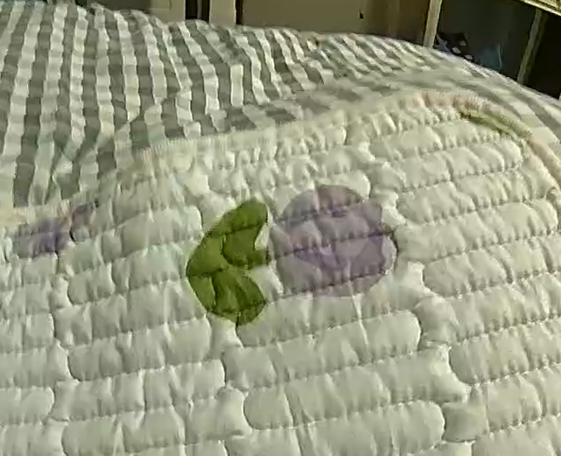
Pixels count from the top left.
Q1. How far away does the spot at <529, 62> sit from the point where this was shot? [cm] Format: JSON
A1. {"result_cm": 217}

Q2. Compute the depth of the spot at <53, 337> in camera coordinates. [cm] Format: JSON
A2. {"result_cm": 18}

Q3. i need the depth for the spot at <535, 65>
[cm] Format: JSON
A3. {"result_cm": 216}

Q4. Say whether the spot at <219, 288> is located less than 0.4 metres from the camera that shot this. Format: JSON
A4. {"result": true}

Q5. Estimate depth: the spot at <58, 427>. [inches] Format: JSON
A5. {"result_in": 6}

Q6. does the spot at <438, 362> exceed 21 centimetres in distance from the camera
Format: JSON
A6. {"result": false}

